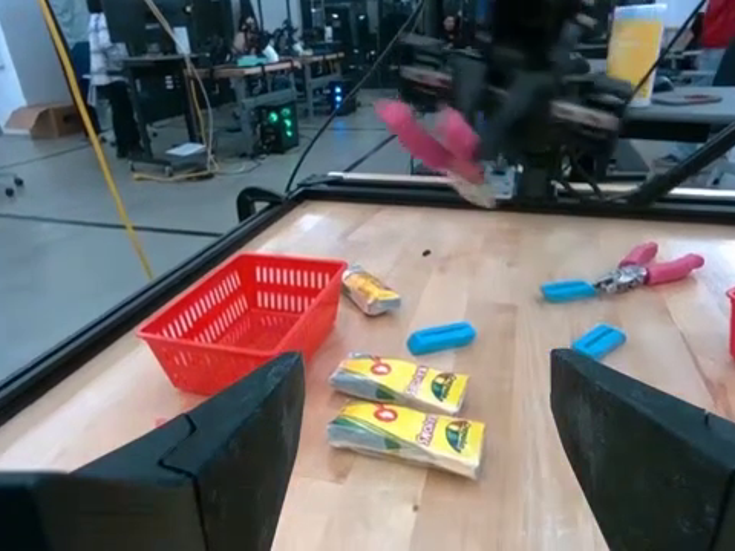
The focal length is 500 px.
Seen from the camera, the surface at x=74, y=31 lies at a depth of 422 cm.
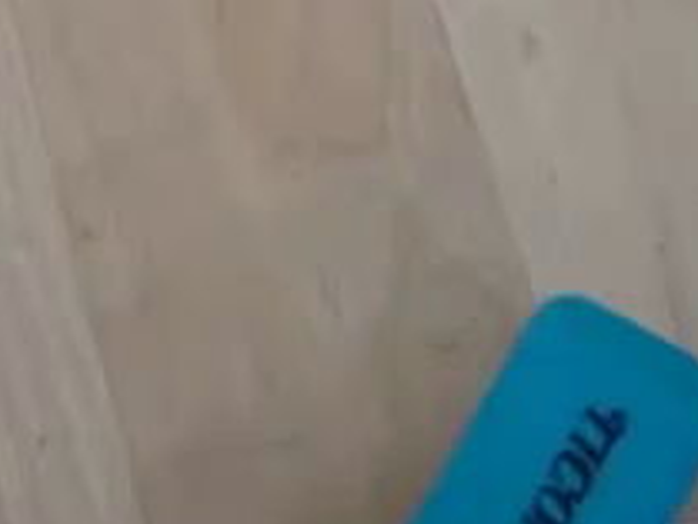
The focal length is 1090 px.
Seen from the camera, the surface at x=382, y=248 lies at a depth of 12 cm.
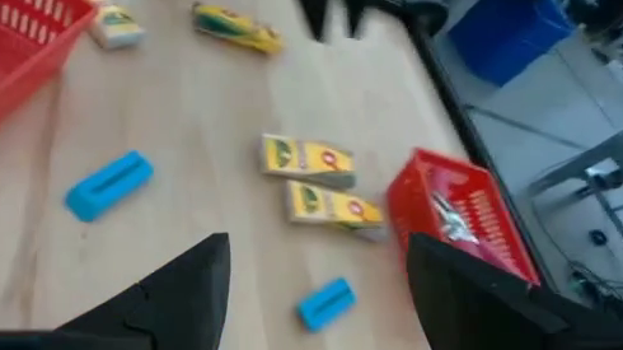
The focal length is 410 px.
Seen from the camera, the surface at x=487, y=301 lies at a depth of 7 cm.
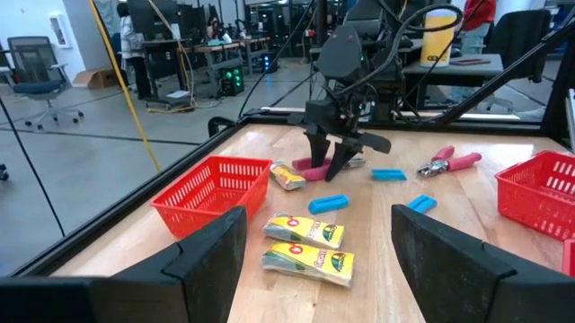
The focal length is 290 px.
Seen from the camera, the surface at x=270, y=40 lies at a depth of 478 cm.
